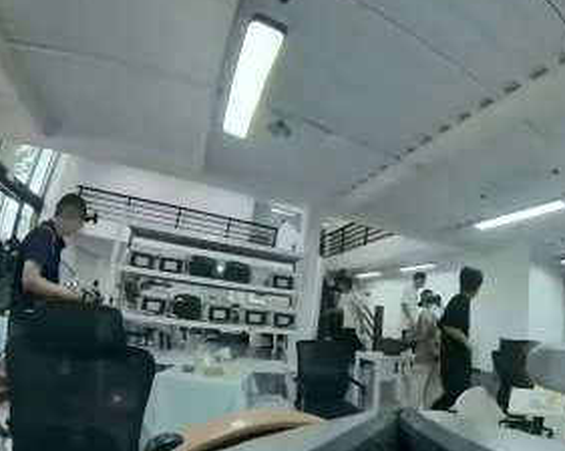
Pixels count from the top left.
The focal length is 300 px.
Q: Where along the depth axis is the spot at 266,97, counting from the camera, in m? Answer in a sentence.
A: The spot at 266,97 sits 2.529 m from the camera.
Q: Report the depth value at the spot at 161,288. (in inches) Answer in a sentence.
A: The spot at 161,288 lies at roughly 125.4 in from the camera.
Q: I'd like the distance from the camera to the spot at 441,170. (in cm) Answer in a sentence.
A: The distance from the camera to the spot at 441,170 is 285.9 cm.
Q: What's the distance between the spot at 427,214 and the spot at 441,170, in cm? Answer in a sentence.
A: A string stretched from the spot at 427,214 to the spot at 441,170 would measure 124.4 cm.
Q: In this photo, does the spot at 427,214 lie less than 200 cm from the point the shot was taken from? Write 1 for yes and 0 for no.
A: 0
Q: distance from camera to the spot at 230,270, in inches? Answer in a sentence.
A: The spot at 230,270 has a depth from the camera of 124.6 in.
